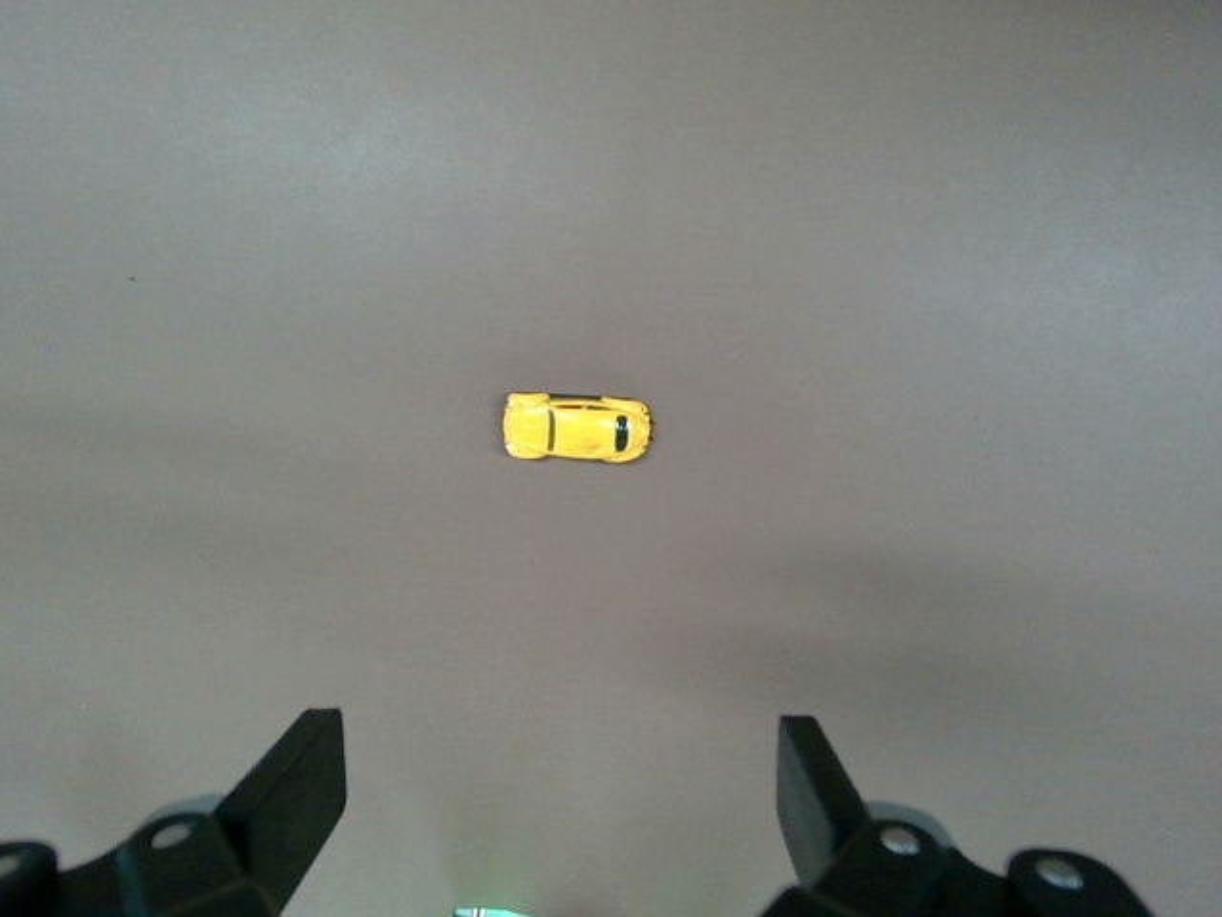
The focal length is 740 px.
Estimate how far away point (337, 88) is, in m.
0.52
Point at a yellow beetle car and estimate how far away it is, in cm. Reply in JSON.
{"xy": [592, 428], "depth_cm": 52.2}
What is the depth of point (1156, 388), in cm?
53.5
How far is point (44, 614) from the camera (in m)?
0.60
